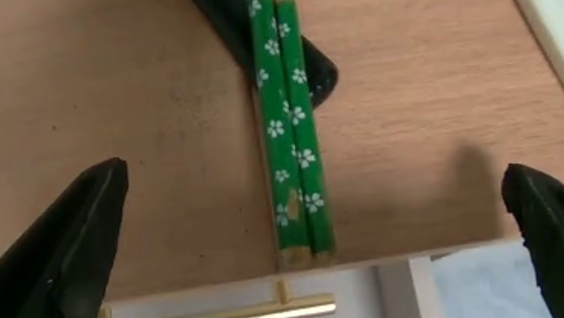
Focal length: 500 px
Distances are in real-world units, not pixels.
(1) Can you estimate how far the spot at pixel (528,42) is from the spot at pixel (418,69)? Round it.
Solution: 4 centimetres.
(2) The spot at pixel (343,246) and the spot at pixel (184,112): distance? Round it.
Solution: 6 centimetres.
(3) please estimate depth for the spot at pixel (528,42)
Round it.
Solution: 16 centimetres.
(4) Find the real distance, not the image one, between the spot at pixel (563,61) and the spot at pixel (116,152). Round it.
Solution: 13 centimetres.
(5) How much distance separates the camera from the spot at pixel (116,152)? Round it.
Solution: 14 centimetres.
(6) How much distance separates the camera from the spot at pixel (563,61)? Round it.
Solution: 15 centimetres.
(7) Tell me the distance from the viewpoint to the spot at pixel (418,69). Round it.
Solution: 15 centimetres.
